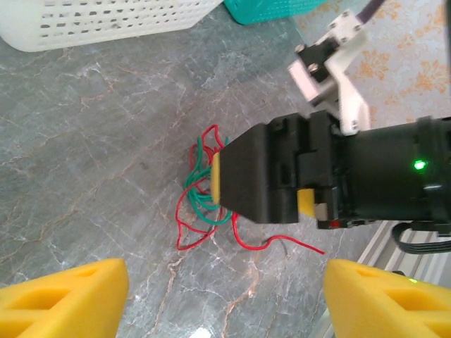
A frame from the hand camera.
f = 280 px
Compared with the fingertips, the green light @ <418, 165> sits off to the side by 0.09 m to the right.
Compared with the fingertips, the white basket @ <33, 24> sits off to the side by 0.13 m to the left.
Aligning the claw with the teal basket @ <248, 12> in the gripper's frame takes 0.03 m to the right and 0.10 m up.
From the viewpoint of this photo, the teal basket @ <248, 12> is 0.36 m away.
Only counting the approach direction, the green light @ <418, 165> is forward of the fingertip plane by 0.05 m.
